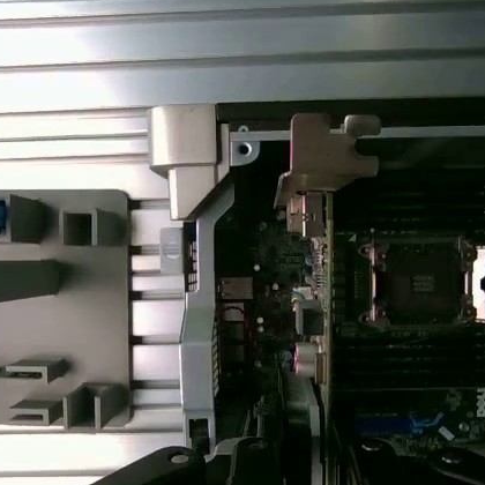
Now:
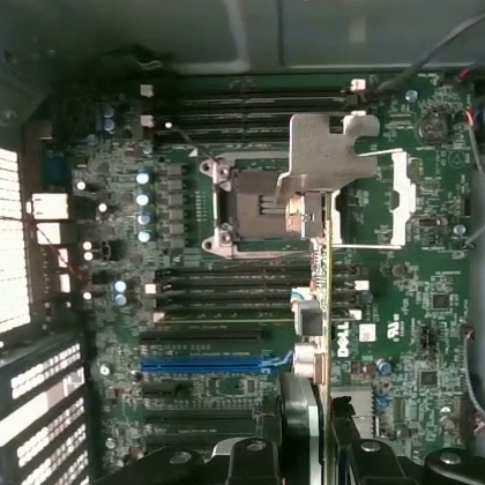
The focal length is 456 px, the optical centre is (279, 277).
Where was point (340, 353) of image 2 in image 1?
[478, 414]
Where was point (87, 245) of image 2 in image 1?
[261, 320]
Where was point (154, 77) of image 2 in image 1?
hidden
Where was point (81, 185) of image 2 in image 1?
[257, 267]
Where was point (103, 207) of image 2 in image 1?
[275, 286]
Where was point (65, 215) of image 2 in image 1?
[250, 296]
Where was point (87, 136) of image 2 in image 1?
[259, 224]
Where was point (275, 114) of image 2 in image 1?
[426, 205]
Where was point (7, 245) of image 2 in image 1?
hidden
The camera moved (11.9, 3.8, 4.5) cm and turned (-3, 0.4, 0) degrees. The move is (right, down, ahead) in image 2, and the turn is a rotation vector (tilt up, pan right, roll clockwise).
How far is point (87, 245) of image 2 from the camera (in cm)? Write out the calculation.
In image 1: (261, 320)
Lens distortion: small
Without the rotation = (261, 320) rotated by (3, -0.4, 0) degrees = (258, 296)
Shift in x = 258 - 87 = 171 px
Pixels from centre = 258 - 279 = -21 px
Depth = (focal length * move right - pixels from centre * move ahead) / shift = (456 * 11.9 - (-21) * 4.5) / 171 = (5426.4 - (-94.5)) / 171 = 5520.9 / 171 = 32.3 cm
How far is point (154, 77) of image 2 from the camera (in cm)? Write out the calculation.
In image 1: hidden, so can't triangulate
Depth by eye ≈ 31.8 cm
